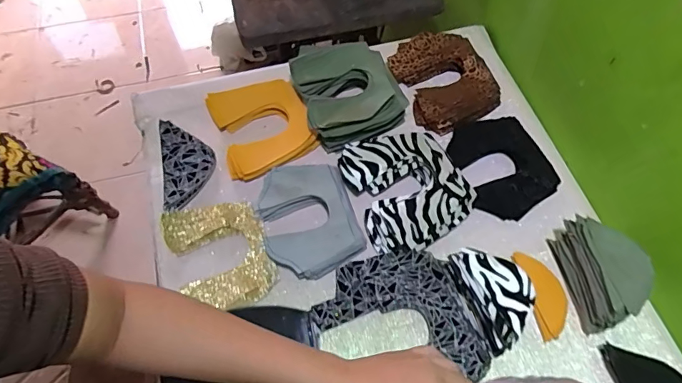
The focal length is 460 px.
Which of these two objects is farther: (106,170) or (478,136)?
(106,170)

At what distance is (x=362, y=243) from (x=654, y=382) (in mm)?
367

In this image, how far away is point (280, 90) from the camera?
73.0cm

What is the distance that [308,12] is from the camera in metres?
0.865

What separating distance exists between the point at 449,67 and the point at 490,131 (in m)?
0.139

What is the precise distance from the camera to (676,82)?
488 mm

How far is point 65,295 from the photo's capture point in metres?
0.312

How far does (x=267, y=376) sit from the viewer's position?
37.2 cm

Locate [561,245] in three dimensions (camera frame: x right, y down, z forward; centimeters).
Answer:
(28.9, 7.1, 60.7)

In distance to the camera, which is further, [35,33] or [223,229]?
[35,33]

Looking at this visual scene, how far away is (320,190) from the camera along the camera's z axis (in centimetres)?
63.6

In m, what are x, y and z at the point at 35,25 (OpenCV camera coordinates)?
(-1.208, -0.657, 1.833)

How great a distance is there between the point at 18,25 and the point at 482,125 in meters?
1.957

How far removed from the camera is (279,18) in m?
0.856

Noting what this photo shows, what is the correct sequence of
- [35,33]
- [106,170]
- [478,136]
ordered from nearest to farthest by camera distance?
[478,136] → [106,170] → [35,33]

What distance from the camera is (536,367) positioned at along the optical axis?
554 millimetres

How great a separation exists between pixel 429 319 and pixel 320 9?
23.44 inches

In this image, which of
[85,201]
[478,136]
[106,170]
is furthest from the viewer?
[106,170]

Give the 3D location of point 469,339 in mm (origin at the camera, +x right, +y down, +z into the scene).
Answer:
(149, 172, 540)

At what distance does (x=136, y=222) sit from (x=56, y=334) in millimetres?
1246

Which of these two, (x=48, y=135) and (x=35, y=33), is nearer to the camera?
(x=48, y=135)

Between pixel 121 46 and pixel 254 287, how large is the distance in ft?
5.222

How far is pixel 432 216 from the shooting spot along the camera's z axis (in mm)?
599
